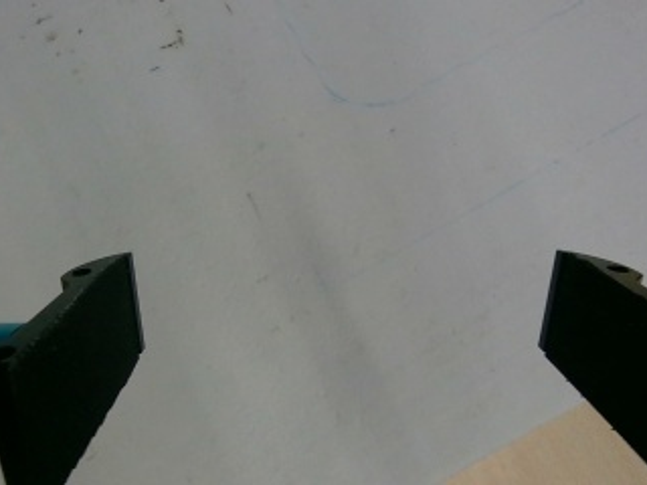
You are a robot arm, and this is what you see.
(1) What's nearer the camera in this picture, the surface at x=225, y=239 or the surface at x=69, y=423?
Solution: the surface at x=69, y=423
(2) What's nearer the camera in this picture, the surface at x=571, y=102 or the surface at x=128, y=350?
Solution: the surface at x=128, y=350
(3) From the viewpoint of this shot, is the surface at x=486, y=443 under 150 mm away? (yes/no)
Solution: no
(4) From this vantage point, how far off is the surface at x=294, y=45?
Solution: 237 mm
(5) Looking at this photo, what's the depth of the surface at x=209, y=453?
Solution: 227 mm
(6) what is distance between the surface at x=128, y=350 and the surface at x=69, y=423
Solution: 24 mm
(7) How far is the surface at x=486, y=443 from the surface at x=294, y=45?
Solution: 241 mm
